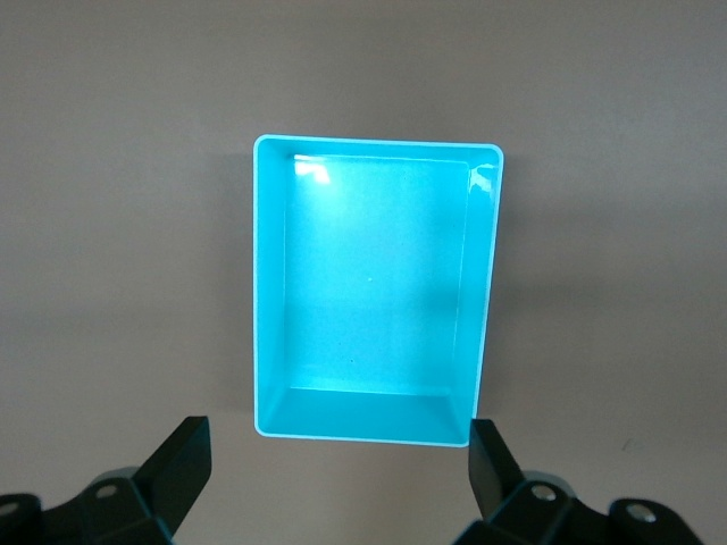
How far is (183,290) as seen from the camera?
55.4 cm

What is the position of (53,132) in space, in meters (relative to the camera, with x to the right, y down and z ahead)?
(-0.372, -0.173, 0.518)

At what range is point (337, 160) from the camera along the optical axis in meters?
0.522

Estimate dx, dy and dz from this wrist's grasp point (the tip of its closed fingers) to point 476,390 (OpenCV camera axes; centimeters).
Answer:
(12.6, 5.7, 30.2)

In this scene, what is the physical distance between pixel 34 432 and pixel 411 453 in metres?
0.515

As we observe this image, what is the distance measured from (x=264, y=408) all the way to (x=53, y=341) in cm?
30.8

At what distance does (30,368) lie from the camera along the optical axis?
577 millimetres

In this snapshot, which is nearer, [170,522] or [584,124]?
[170,522]

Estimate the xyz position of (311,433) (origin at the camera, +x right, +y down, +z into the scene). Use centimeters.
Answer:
(-6.2, 17.3, 48.9)

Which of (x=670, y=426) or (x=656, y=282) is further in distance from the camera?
(x=670, y=426)

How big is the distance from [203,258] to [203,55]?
9.29 inches

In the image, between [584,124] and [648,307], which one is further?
[648,307]

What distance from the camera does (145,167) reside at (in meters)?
0.525

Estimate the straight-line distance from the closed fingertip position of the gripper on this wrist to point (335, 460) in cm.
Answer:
47.5

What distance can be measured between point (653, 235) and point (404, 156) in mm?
321

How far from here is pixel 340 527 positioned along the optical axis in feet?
2.032

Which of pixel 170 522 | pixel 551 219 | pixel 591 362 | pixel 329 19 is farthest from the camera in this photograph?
pixel 591 362

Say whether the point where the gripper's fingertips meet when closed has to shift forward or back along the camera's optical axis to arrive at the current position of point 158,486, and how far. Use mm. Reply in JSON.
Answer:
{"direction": "back", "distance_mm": 48}

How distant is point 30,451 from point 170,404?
0.213 metres

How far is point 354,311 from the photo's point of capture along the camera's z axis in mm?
557

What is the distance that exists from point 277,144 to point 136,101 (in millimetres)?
201

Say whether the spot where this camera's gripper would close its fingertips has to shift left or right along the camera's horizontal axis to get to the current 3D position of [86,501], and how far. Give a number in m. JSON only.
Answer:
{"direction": "left", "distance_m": 0.056}

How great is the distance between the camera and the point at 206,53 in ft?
1.640

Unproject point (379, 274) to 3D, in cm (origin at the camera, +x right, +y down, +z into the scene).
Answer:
(1.6, -0.4, 54.7)

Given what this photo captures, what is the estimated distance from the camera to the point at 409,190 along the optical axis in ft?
1.728

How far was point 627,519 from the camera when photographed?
95 mm

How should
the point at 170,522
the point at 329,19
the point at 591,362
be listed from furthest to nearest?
the point at 591,362 → the point at 329,19 → the point at 170,522
